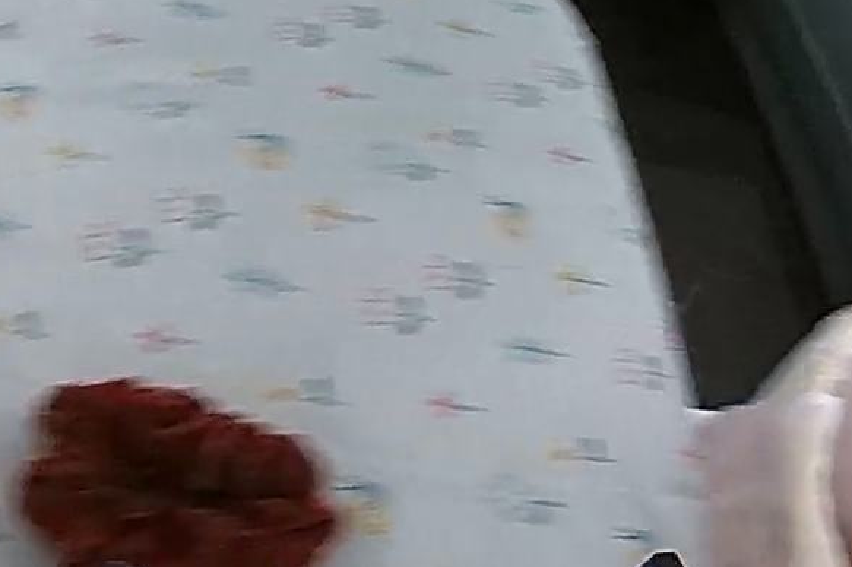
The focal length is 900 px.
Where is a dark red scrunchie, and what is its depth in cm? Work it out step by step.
Pixel: (143, 475)
Opposite edges: (30, 462), (327, 543)
Size in pixels = sqrt((327 - 30)**2 + (543 - 462)**2) = 308 px
Real size ~ 8.7 cm
Depth = focal length * real size / size in pixels = 900 * 8.7 / 308 = 25.4 cm
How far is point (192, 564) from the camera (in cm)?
22.9
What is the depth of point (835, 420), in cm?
30.1
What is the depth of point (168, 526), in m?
0.231
